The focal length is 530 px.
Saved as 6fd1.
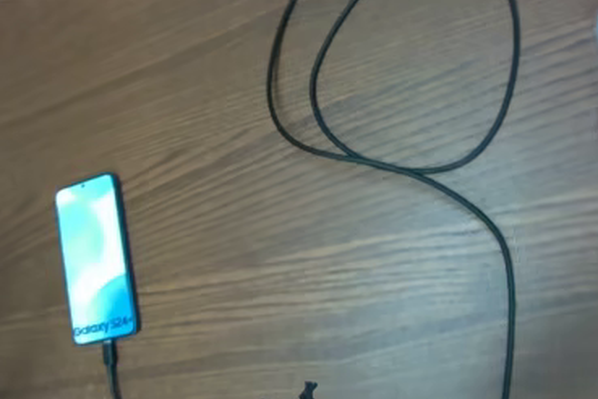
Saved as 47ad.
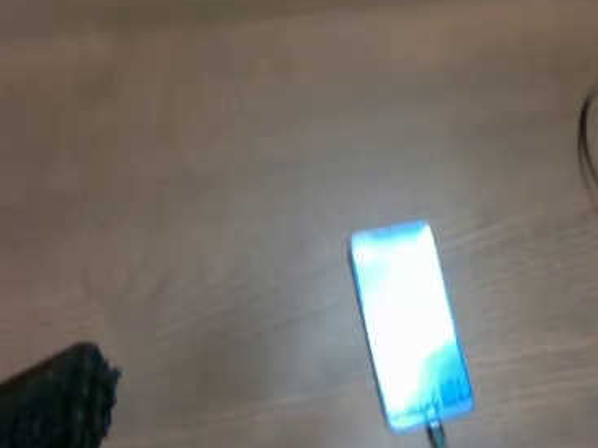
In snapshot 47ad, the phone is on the right.
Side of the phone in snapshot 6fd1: left.
